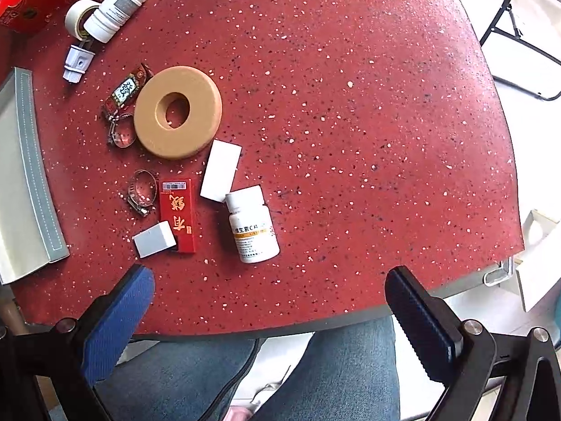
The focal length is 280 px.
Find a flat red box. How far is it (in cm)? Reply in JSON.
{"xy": [177, 217], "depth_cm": 24.2}
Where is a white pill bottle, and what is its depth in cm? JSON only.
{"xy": [251, 225], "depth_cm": 20.9}
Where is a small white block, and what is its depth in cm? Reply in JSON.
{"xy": [155, 239], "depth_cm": 23.8}
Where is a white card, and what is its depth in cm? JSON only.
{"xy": [219, 171], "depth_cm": 23.4}
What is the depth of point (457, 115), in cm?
20.2
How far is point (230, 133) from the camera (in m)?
0.24
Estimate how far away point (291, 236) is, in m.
0.24
